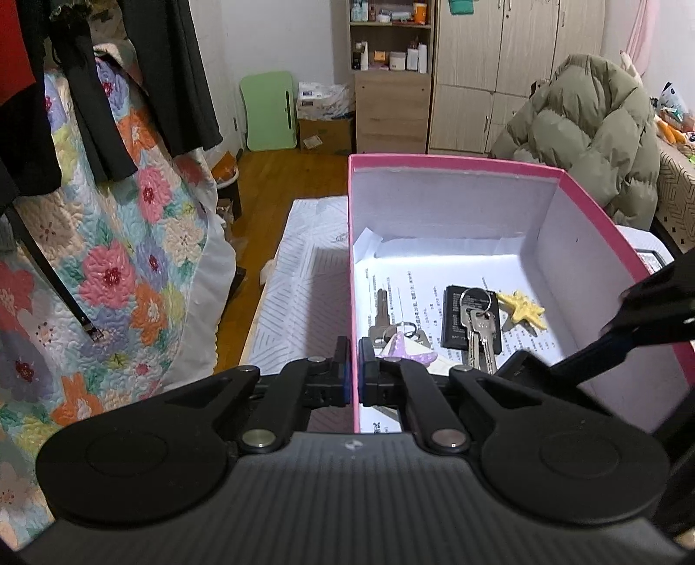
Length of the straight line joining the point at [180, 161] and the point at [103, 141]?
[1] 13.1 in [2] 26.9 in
[1]
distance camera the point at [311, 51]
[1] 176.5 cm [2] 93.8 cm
[1]
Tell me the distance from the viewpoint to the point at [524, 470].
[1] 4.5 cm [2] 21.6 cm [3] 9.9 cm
[1]
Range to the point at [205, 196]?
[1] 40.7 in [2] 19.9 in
[1]
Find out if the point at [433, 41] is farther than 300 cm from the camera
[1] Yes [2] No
[2]
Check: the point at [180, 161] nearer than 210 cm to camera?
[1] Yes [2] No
[1]
